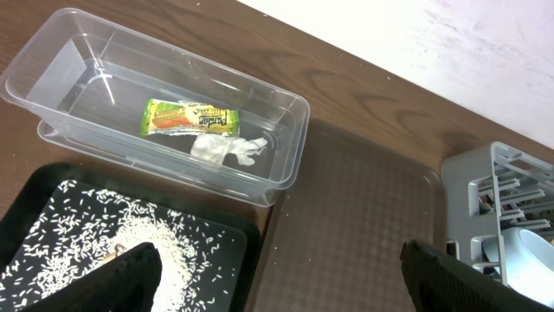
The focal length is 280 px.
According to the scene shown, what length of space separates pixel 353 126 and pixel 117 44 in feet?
1.282

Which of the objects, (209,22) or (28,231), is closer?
(28,231)

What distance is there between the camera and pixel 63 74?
35.2 cm

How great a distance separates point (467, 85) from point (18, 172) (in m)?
0.765

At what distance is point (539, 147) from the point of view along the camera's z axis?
662mm

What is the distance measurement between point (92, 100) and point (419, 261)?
44.7cm

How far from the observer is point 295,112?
1.291ft

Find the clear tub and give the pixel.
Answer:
[290,130]

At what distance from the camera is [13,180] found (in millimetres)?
333

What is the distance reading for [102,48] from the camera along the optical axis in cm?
37.2

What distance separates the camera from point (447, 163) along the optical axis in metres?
0.536

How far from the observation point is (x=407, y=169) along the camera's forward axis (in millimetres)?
513

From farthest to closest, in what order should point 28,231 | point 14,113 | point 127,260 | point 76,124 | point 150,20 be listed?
1. point 150,20
2. point 14,113
3. point 28,231
4. point 76,124
5. point 127,260

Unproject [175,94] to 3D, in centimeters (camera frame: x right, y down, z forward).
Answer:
(-15.8, -9.3, 42.6)

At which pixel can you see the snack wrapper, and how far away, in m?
(186,119), 0.409 m

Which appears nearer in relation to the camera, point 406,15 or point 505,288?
point 505,288

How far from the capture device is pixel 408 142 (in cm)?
54.2

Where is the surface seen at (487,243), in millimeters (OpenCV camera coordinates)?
(310, 129, 413)

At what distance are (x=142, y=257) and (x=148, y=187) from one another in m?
0.308
